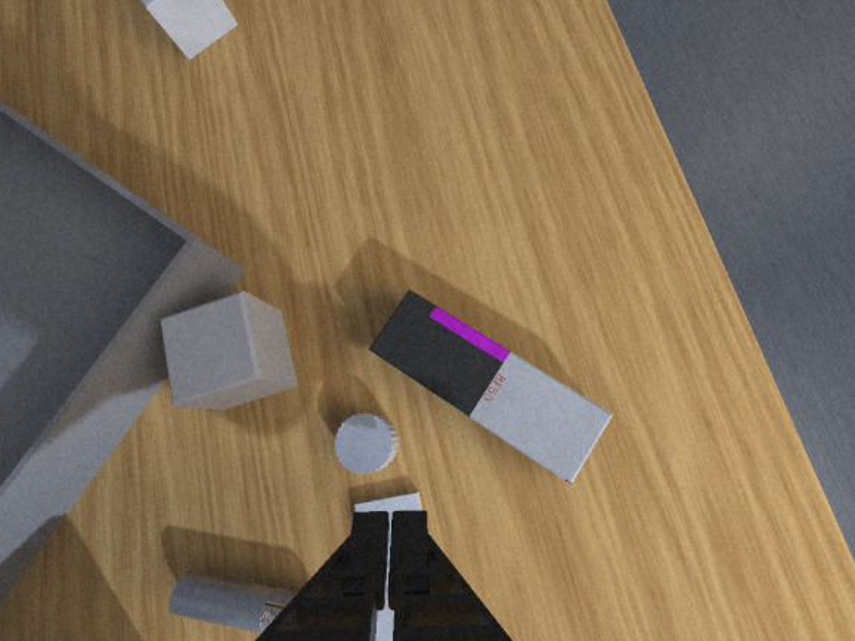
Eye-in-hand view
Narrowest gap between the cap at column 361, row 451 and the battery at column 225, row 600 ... 4.5 cm
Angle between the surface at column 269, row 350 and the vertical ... 0°
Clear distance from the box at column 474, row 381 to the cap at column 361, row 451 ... 1.9 cm
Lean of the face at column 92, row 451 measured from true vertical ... 0°
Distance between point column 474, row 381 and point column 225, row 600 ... 11.6 cm
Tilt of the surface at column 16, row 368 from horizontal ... 0°
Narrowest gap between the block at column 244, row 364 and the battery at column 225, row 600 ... 5.9 cm
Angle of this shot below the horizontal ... 75°
